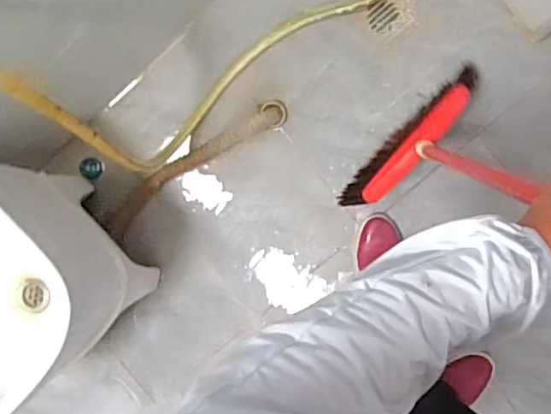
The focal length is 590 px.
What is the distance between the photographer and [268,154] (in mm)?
1267

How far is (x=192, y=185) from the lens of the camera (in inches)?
50.80

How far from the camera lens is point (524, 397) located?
116.3 centimetres

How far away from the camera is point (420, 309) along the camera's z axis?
338 mm

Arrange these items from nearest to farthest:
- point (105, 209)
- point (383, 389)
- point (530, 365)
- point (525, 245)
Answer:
point (383, 389) → point (525, 245) → point (530, 365) → point (105, 209)

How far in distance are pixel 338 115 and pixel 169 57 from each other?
380 millimetres

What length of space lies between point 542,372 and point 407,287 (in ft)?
3.24

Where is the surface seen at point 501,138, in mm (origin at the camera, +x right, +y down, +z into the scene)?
(489, -149, 1237)

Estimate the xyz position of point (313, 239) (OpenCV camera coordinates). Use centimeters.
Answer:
(8.5, 7.1, 126.4)

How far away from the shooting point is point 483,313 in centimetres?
34.6

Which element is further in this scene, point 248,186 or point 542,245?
point 248,186

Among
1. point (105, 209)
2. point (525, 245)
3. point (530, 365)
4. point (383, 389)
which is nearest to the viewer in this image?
point (383, 389)

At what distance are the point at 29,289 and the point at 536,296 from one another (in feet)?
3.37

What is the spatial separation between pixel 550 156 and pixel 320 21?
56.9 centimetres

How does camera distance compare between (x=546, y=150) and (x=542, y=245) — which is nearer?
(x=542, y=245)

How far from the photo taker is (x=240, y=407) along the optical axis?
0.29 metres

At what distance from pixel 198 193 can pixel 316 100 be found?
0.32 meters

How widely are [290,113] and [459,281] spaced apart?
0.94m

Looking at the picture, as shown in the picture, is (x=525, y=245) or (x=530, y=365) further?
(x=530, y=365)

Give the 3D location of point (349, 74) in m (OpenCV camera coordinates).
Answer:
(0.158, -0.275, 1.233)

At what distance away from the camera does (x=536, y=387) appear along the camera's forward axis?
116.2 centimetres

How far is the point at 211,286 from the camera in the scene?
4.268 ft

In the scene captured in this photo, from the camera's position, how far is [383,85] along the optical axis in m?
1.23
